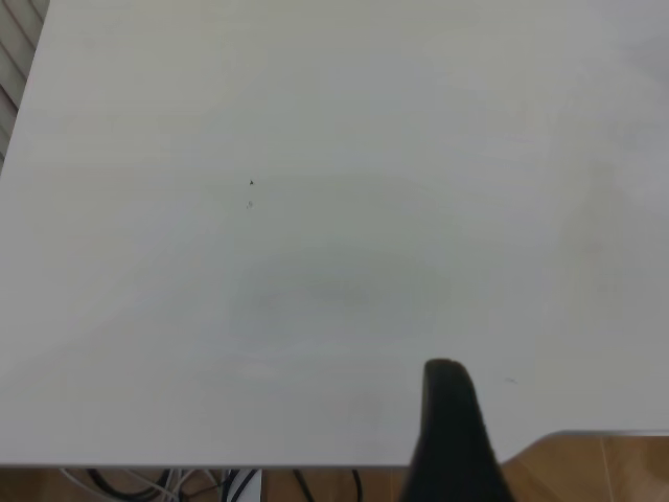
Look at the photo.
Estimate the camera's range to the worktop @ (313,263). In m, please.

about 0.514 meters

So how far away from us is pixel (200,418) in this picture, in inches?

about 18.2 inches

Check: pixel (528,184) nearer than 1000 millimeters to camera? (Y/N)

Y

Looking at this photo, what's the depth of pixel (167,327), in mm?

about 490 millimeters

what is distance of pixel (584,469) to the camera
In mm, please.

about 1329 millimeters

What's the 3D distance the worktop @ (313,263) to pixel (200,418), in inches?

about 5.7 inches

